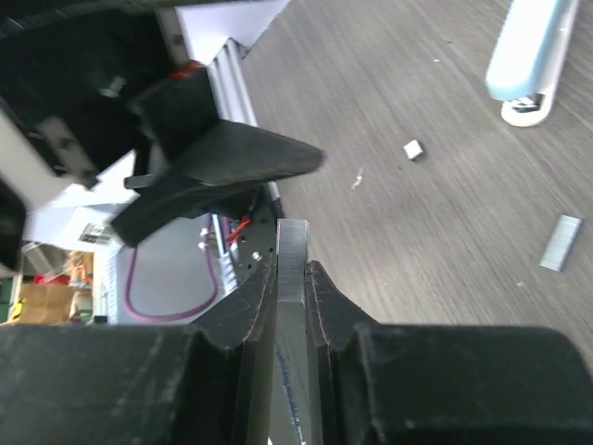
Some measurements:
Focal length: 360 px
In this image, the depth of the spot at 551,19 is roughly 22 centimeters.
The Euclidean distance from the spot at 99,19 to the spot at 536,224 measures 27 centimeters.
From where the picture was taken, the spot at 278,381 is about 37 centimeters away.
